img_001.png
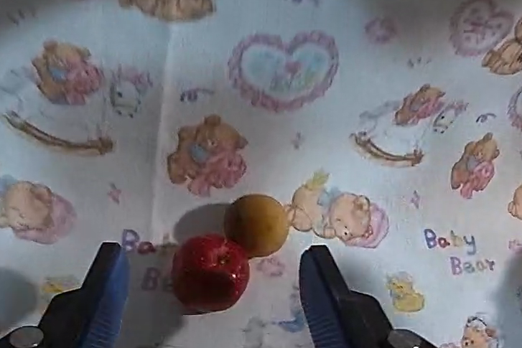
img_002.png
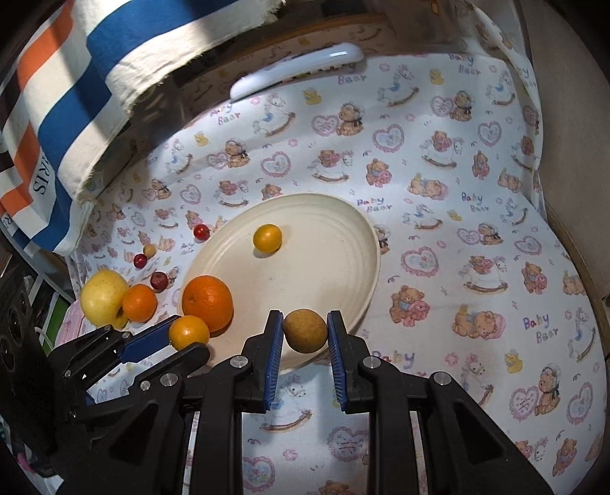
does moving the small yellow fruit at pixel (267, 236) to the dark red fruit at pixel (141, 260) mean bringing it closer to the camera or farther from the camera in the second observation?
Farther.
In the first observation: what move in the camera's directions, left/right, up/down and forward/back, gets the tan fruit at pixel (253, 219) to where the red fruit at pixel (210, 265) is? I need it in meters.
0.016m left, 0.012m down, 0.015m back.
